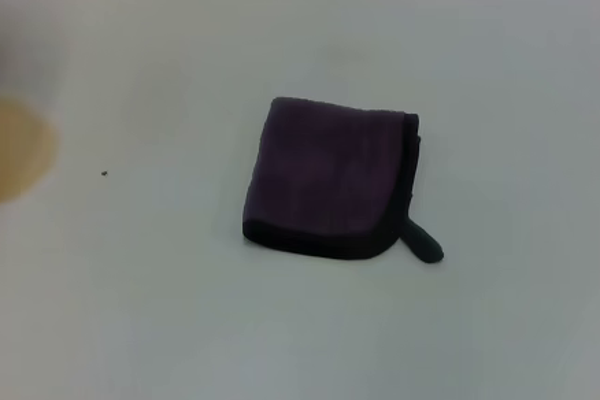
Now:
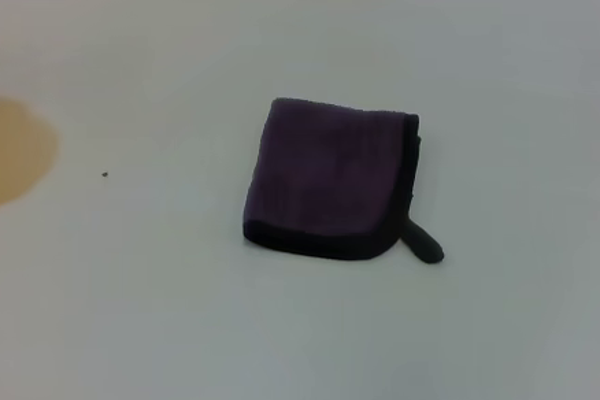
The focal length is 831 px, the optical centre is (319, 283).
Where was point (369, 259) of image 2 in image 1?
[368, 258]
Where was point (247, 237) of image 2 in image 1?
[246, 236]
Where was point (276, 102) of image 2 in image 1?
[275, 101]
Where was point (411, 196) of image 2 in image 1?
[411, 196]
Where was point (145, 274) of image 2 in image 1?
[145, 273]
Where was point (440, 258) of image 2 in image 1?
[439, 257]
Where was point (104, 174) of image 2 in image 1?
[104, 173]
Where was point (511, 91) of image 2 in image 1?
[511, 90]
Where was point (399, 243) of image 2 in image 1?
[398, 242]
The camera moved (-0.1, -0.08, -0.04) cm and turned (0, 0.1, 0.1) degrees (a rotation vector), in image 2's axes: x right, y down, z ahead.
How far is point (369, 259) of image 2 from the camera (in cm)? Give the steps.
Same point in image 1: (368, 258)
Lens distortion: small
Corrected for the turn = (368, 258) rotated by (0, -0.1, -0.1) degrees = (367, 258)
Disparity in x = 367 - 369 = -2 px, too small to triangulate
Estimated depth ~ 56.4 cm
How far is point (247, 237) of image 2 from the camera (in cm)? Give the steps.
Same point in image 1: (246, 236)
Lens distortion: small
Corrected for the turn = (246, 236) rotated by (0, -0.1, -0.1) degrees = (244, 236)
Disparity in x = 244 - 247 = -3 px, too small to triangulate
Estimated depth ~ 56.3 cm
